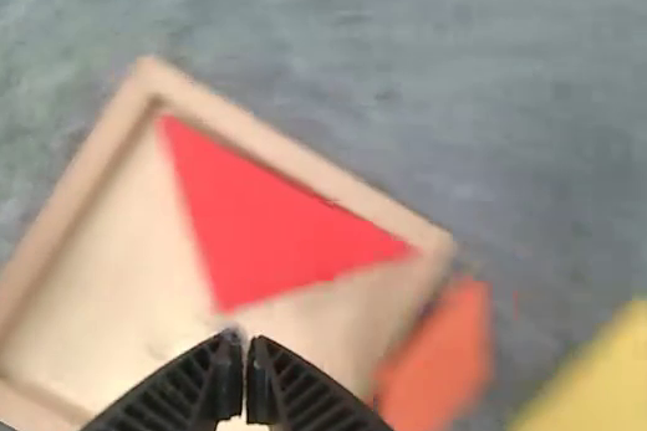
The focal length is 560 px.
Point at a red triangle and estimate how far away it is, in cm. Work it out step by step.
Pixel: (260, 230)
Edges: (221, 308), (288, 182)
Apparent span = sqrt((288 - 221)**2 + (308 - 182)**2) = 143 px
Actual span ~ 4.7 cm
Distance = focal length * actual span / apparent span = 560 * 4.7 / 143 = 18.4 cm
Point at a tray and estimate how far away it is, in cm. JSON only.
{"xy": [64, 211], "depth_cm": 18.4}
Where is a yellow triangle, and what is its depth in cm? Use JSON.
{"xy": [604, 421], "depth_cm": 19.8}
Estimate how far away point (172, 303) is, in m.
0.19
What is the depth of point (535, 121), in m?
0.20
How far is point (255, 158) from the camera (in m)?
0.19
